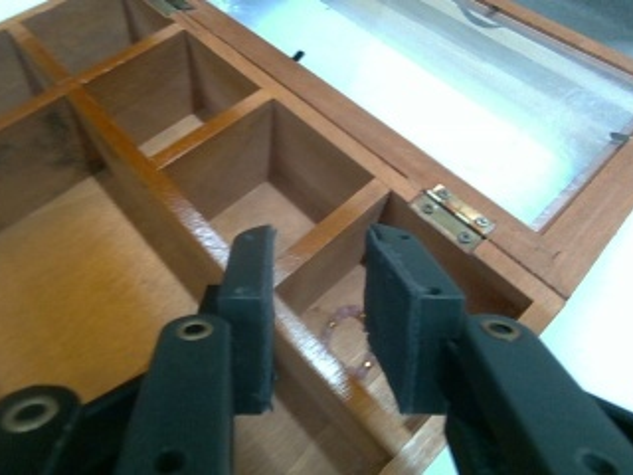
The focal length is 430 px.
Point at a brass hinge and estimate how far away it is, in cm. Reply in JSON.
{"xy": [442, 208], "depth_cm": 14.6}
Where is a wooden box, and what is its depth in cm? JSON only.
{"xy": [111, 133], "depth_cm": 16.7}
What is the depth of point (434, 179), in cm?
15.5
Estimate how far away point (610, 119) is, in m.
0.237
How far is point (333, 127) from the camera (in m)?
0.165
